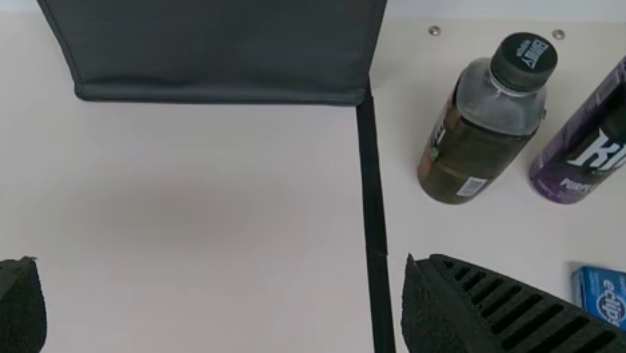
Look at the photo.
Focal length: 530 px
Starting at the middle of the photo, does the path to the small blue box located at <599, 290> head towards or away from the right border?

Towards.

To remove the bottle located at <493, 114> from the shot by discarding one half, right or left, which half goes?

Right.

Gust hitting the bottle located at <493, 114> on its centre-facing side: would it move left or right in the photo?

Right.

